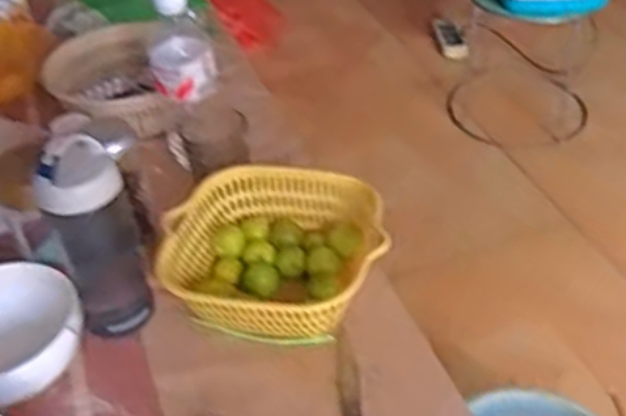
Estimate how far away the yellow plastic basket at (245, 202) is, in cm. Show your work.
Endpoints: (157, 249), (389, 248)
Physical size ≈ 23.4 cm
Apparent size = √((389 − 157)² + (249 − 248)²) = 232 px
Focal length ≈ 750 px
Depth = focal length × physical size / apparent size = 750 × 23.4 / 232 = 75.6 cm
